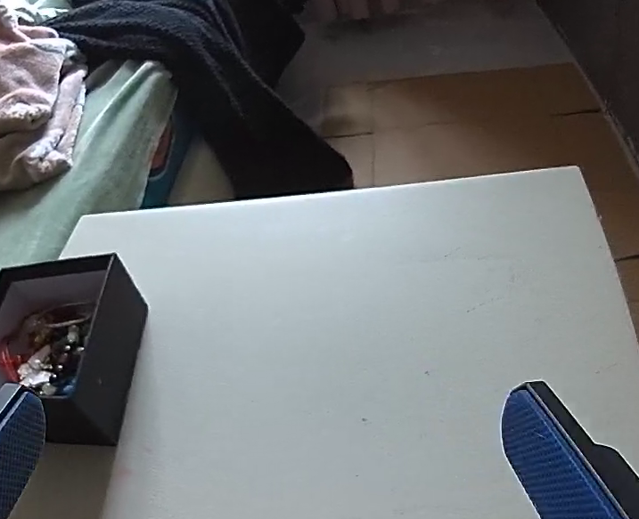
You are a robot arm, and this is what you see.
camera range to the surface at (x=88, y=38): 71.3 cm
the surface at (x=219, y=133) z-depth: 85.3 cm
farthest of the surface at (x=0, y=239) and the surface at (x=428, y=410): the surface at (x=0, y=239)
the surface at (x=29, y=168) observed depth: 52.6 cm
